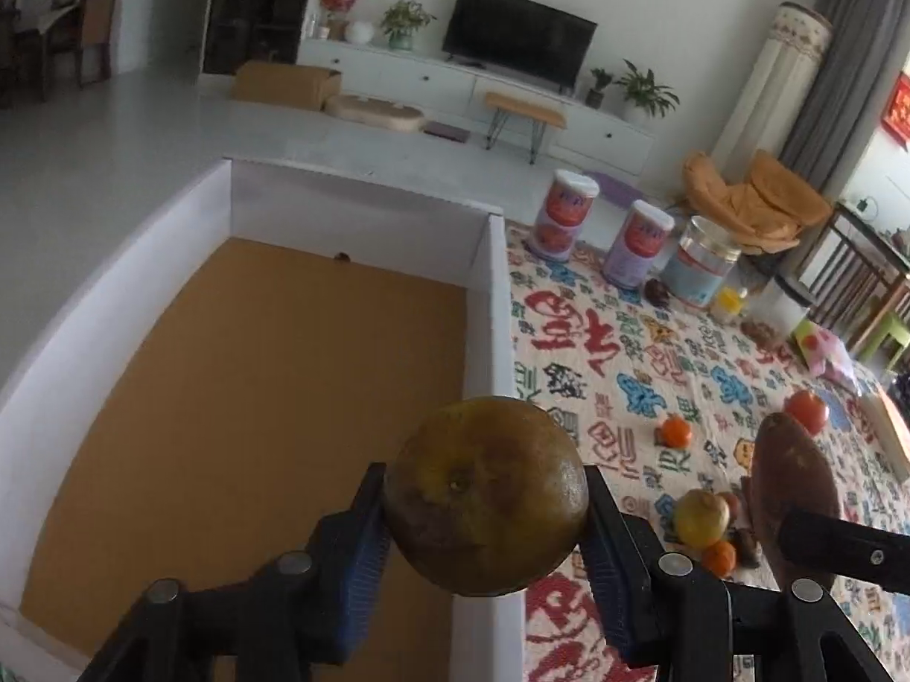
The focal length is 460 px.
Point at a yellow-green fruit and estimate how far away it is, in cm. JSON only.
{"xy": [485, 491], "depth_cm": 8.5}
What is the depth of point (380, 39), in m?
2.369
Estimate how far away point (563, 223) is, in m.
0.589
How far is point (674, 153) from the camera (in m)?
2.704
